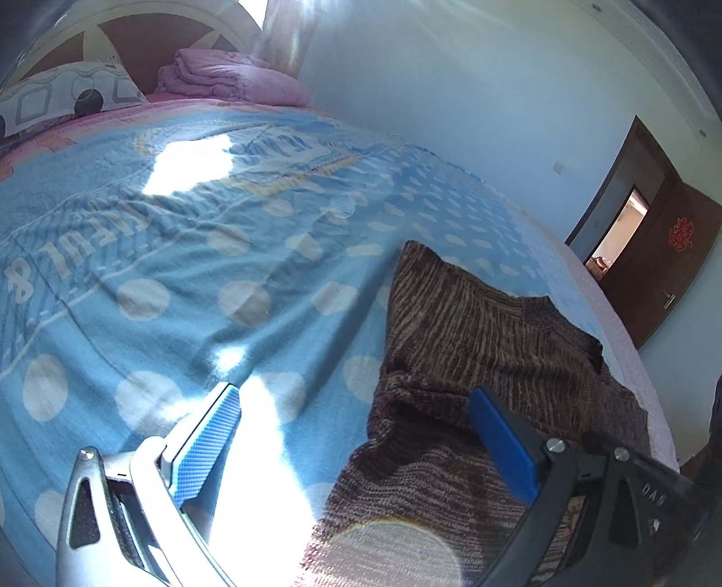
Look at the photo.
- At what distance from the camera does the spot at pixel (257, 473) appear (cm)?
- Around 8.2 cm
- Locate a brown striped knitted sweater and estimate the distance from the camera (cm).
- (474, 343), 16.7 cm
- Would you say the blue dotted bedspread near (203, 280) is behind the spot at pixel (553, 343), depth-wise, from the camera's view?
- No
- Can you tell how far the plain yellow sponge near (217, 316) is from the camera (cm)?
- Plain yellow sponge not visible
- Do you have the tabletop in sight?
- No
